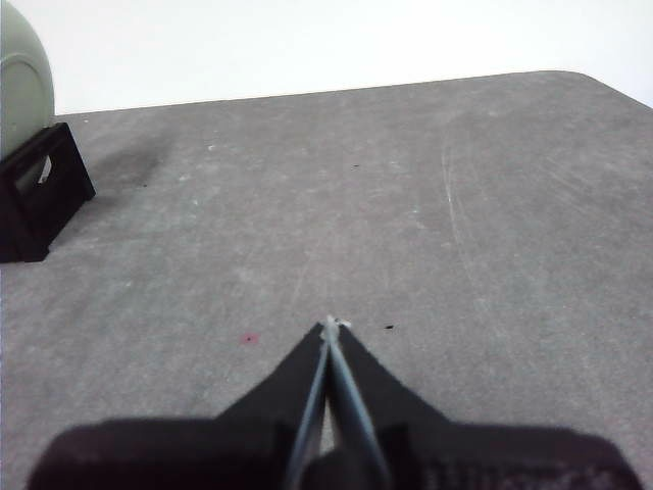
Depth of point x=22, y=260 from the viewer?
38.3 cm
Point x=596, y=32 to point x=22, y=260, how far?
79.3 cm
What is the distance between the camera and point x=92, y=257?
38.3 cm
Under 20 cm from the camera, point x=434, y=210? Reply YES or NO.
NO
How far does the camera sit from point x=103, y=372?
27.8 cm
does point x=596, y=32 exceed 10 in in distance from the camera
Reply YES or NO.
YES
